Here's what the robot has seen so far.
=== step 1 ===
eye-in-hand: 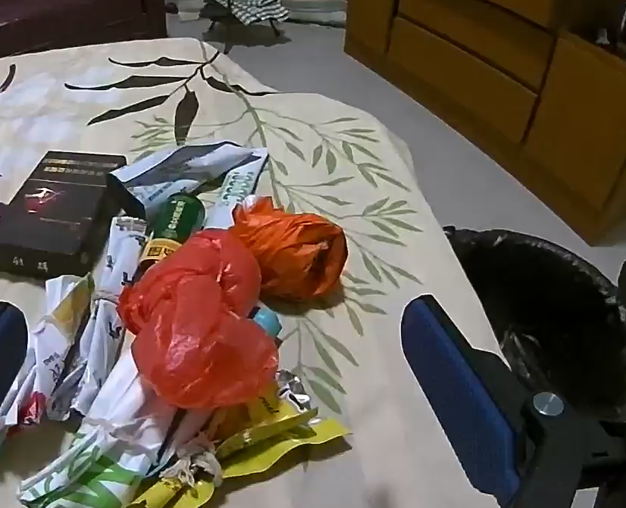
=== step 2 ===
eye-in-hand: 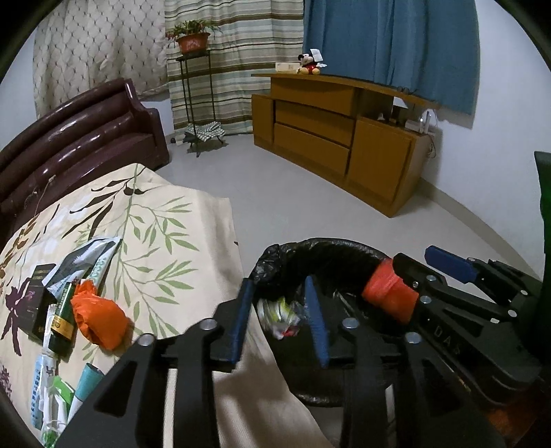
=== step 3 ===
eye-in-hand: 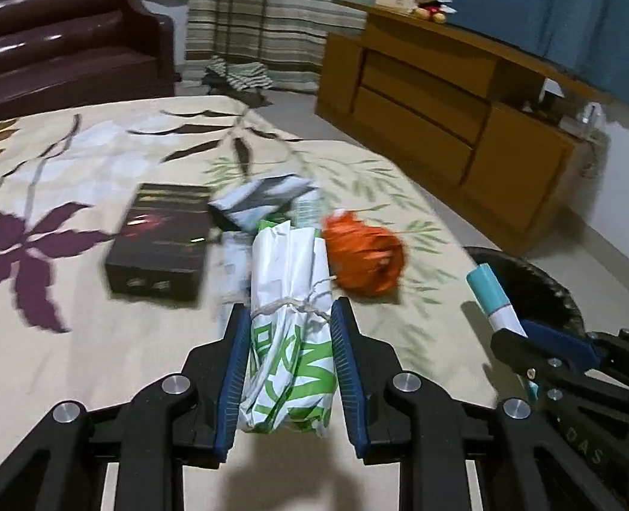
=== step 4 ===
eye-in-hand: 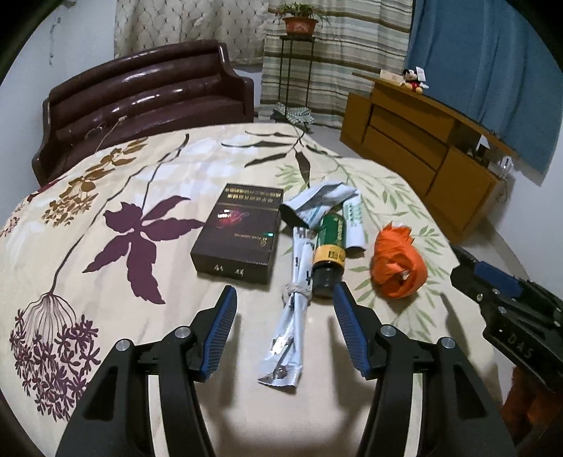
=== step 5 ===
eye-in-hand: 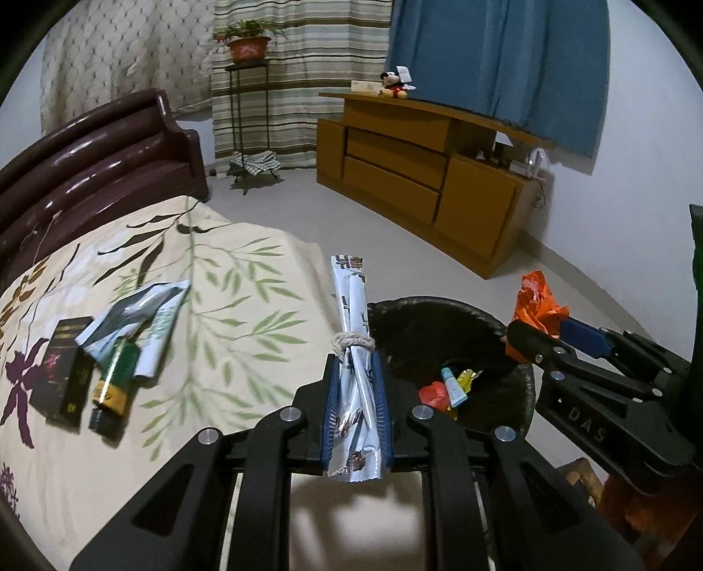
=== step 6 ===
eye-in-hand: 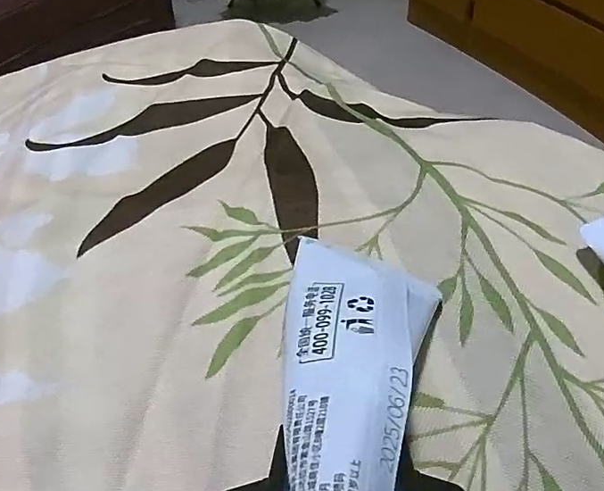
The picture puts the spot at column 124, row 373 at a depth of 0.140 meters.
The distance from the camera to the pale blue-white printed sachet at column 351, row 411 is 0.097 meters.
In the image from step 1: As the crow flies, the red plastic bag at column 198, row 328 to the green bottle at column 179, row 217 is 0.101 meters.
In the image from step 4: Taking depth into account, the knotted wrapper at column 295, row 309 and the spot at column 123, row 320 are 0.124 meters apart.
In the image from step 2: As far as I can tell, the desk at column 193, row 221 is 0.202 meters from the camera.
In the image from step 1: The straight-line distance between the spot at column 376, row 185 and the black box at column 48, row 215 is 0.195 meters.
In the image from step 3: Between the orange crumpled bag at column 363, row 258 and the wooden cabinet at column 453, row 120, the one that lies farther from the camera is the wooden cabinet.
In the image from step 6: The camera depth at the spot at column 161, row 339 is 0.148 meters.
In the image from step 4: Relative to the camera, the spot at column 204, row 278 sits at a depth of 0.148 meters.
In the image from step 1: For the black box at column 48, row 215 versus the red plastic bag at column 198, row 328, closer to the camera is the red plastic bag.
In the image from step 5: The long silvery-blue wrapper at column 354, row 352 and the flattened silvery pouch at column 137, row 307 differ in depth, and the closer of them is the long silvery-blue wrapper.
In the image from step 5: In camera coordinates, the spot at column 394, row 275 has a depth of 1.146 meters.
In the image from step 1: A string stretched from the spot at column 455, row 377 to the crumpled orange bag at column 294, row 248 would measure 0.124 meters.
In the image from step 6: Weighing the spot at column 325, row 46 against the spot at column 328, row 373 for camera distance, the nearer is the spot at column 328, row 373.
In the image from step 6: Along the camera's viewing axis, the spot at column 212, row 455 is 0.123 meters out.
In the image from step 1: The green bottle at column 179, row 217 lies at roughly 0.228 meters from the camera.
